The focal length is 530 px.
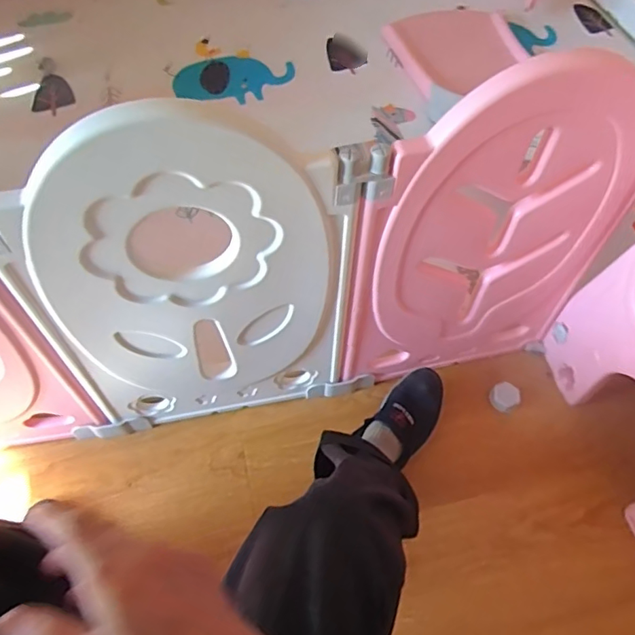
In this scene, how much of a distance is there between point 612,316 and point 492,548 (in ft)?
1.318

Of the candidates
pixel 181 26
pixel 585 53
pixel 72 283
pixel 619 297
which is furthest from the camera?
pixel 181 26

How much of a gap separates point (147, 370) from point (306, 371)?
26.1 cm

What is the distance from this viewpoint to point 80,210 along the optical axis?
0.502 m

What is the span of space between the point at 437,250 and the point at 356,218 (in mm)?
146

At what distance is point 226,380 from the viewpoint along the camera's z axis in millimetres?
842

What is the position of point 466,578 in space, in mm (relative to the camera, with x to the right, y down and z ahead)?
(226, 394, 805)

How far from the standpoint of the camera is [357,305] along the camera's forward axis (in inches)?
29.69

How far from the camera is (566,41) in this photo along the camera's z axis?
1.610 m

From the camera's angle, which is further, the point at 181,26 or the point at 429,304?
the point at 181,26

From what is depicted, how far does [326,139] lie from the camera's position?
4.546ft

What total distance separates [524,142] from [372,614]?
1.615 ft

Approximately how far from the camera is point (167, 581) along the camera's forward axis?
0.932ft

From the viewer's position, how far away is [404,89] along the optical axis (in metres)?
1.435

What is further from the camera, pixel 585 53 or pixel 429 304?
pixel 429 304

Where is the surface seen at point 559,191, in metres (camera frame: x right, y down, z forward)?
(0.302, -0.158, 0.660)

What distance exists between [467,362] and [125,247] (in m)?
0.670

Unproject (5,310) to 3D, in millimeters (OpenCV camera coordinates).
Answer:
(-370, -9, 619)

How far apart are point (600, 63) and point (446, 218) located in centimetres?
21.7

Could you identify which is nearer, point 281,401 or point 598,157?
point 598,157

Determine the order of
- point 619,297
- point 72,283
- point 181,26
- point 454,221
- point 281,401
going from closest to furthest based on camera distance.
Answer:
point 72,283 → point 454,221 → point 619,297 → point 281,401 → point 181,26

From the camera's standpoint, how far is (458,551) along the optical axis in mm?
825

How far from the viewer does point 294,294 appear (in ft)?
2.287
